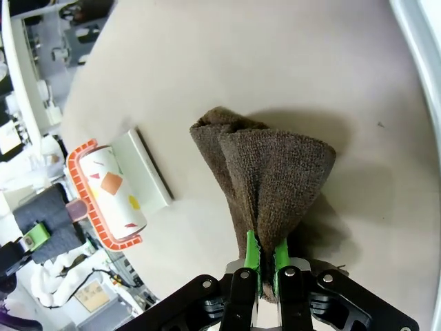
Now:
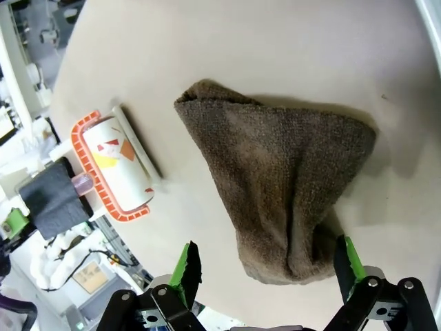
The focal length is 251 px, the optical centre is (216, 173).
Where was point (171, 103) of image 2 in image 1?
[188, 129]
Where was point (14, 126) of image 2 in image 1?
[22, 141]
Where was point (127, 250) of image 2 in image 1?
[131, 271]
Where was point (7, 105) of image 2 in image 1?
[15, 120]
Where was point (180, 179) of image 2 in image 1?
[191, 200]
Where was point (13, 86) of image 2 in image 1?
[23, 101]
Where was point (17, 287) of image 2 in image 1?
[17, 300]
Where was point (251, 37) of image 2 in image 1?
[261, 70]
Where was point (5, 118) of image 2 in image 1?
[13, 132]
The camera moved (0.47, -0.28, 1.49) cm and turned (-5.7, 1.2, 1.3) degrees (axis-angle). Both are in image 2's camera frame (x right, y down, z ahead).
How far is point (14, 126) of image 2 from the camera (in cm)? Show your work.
In image 1: (22, 141)
Lens distortion: too large to triangulate
Depth by eye ≈ 346.5 cm
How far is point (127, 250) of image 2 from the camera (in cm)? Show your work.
In image 1: (131, 271)
Lens distortion: too large to triangulate
Depth by eye ≈ 194.8 cm
